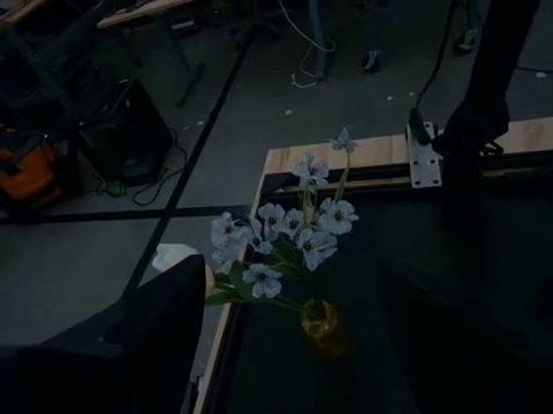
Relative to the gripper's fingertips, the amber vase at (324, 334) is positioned 0.070 m to the right, 0.262 m down and 0.305 m forward.
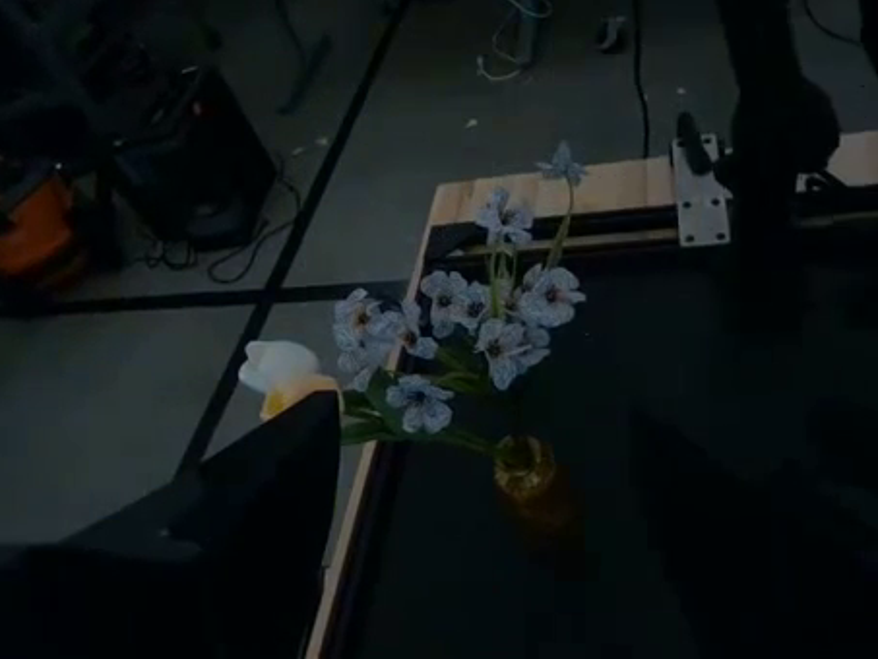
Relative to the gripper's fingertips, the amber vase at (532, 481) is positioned 0.065 m to the right, 0.232 m down and 0.319 m forward.
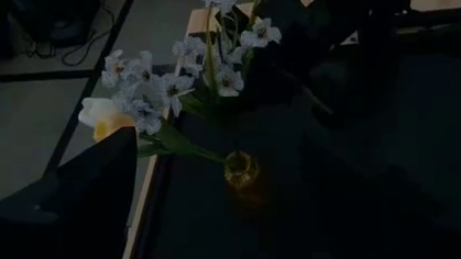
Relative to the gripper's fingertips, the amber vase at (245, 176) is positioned 0.065 m to the right, 0.230 m down and 0.320 m forward.
